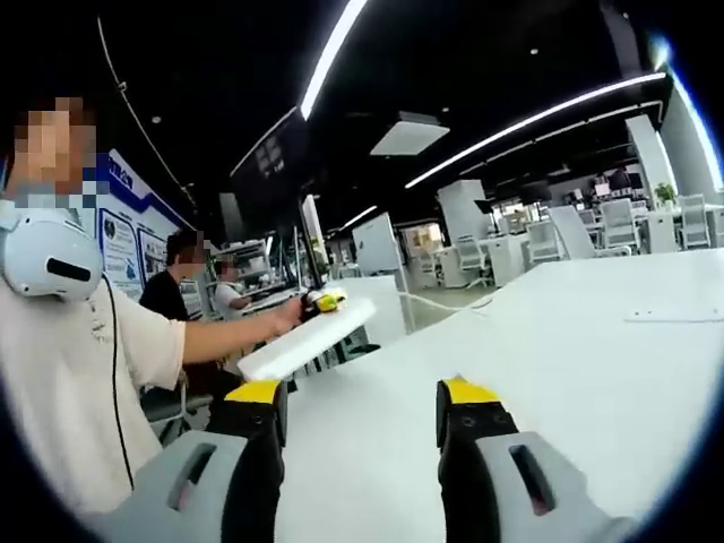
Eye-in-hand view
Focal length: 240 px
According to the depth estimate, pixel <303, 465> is 20 cm from the camera.
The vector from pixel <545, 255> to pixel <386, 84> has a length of 298 cm.
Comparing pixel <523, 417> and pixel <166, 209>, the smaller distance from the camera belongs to pixel <523, 417>.
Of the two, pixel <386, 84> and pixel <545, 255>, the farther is pixel <545, 255>.
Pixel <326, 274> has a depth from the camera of 332 cm.
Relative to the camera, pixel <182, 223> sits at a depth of 337 cm.
